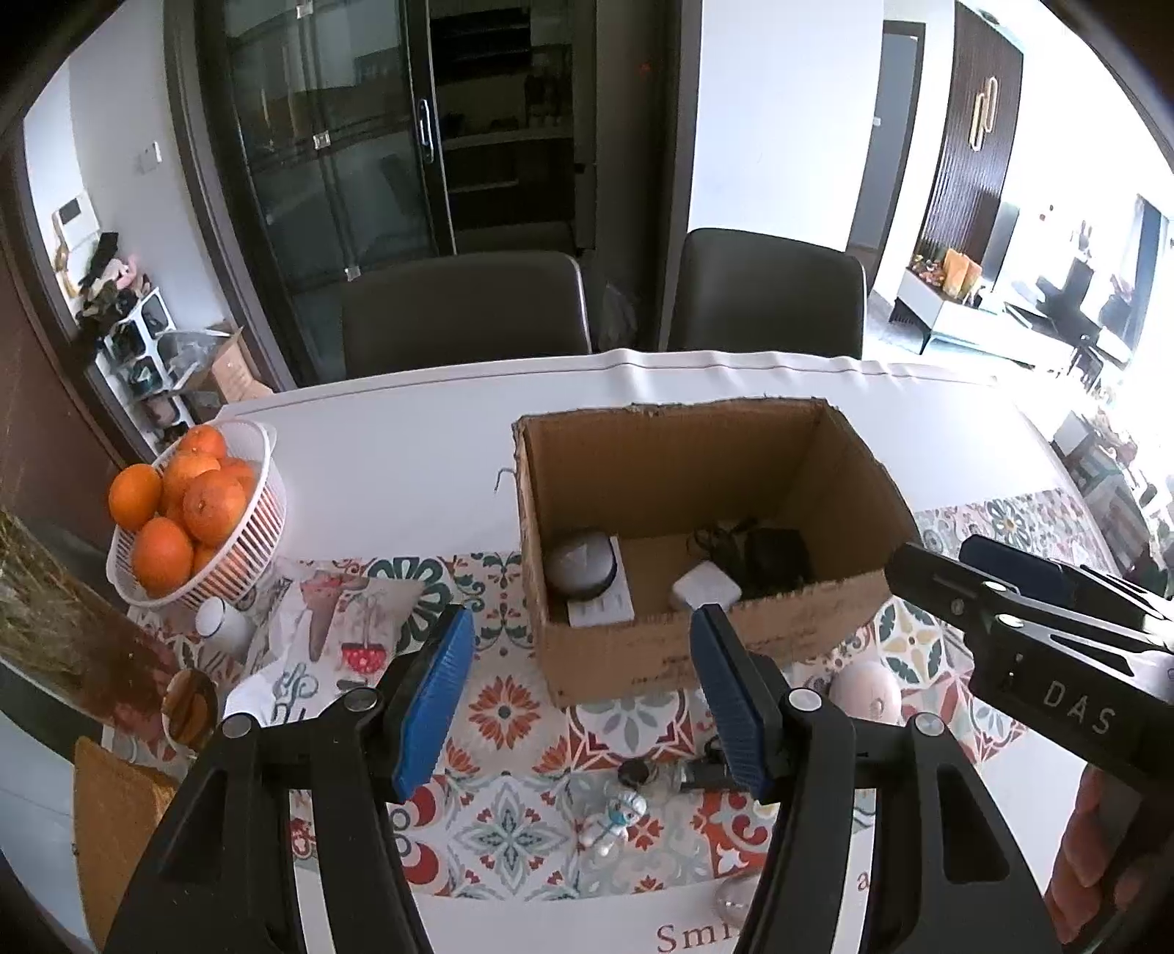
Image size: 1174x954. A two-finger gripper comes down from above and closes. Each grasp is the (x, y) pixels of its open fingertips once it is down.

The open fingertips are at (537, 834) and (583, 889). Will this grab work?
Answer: No

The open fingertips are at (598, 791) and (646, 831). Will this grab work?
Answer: Yes

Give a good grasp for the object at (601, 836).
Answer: [[591, 796], [637, 848]]

